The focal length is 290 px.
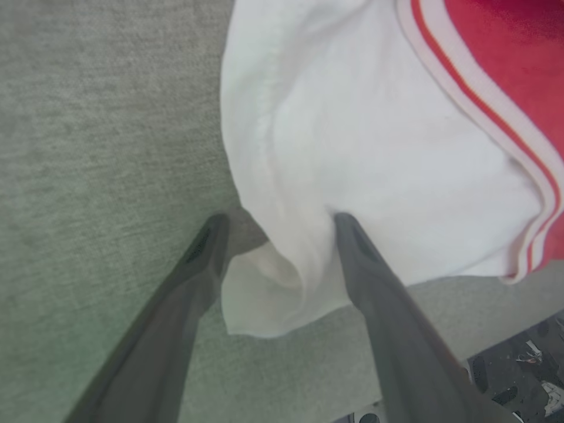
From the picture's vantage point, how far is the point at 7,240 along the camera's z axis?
0.273 feet

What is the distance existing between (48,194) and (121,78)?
0.04m

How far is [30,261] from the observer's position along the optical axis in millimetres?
86

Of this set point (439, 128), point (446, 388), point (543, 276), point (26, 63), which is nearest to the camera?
point (446, 388)

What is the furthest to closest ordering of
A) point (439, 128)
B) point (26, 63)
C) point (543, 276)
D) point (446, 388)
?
1. point (543, 276)
2. point (439, 128)
3. point (26, 63)
4. point (446, 388)

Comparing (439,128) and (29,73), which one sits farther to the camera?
(439,128)

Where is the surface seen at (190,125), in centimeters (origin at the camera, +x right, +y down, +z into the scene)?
(-2.8, -2.6, 8.8)

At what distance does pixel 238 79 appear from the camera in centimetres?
8.7

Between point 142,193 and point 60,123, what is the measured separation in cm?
2.9

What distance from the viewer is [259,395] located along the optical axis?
11.6 centimetres

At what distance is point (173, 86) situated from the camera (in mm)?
85

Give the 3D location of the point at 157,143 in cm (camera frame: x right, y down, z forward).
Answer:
(-3.7, -2.0, 8.7)

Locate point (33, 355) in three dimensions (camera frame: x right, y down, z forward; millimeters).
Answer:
(-78, 45, 91)

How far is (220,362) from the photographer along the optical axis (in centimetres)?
10.8

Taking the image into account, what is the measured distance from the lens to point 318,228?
0.10 metres

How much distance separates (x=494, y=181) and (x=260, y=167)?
9.7cm

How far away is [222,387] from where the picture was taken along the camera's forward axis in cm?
11.1

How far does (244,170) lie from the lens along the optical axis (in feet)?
0.31

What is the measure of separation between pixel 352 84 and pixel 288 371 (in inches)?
4.35

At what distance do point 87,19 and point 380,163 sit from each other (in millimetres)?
99

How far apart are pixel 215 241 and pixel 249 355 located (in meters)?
0.05

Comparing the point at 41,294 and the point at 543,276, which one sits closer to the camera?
the point at 41,294

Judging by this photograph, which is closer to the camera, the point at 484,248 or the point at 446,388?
the point at 446,388
